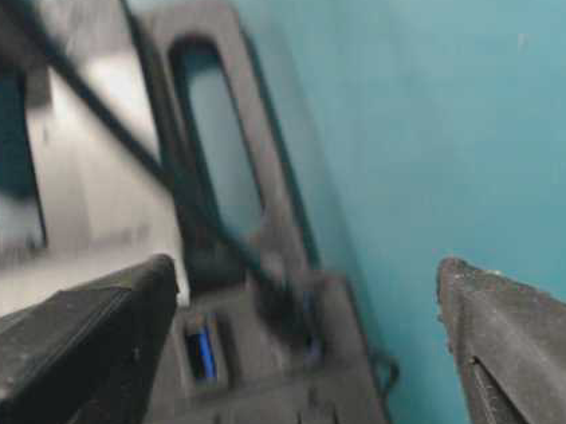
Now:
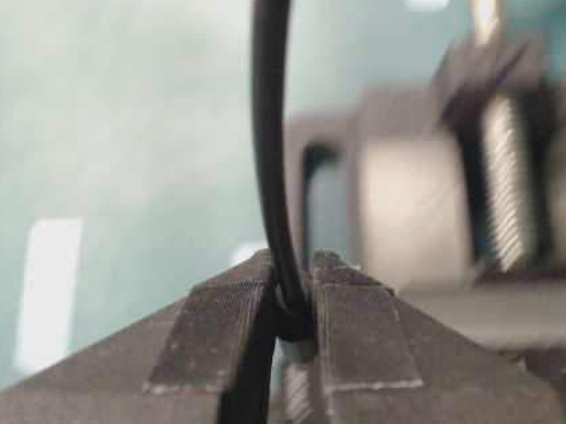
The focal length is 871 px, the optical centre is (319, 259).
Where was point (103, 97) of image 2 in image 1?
out of view
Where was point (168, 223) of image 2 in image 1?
out of view
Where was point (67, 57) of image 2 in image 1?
out of view
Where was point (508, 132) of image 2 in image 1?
out of view
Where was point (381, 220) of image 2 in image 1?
out of view
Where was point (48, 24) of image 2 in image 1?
out of view
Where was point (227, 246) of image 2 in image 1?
out of view
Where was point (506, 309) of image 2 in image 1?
out of view
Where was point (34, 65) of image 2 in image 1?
out of view
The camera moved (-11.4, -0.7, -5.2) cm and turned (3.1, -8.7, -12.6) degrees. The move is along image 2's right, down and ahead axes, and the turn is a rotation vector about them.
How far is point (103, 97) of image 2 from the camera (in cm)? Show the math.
Same point in image 1: out of view, so can't triangulate
Estimated depth ~ 36.3 cm
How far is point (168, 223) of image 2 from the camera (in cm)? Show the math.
Same point in image 1: out of view, so can't triangulate
Estimated depth ~ 33.5 cm
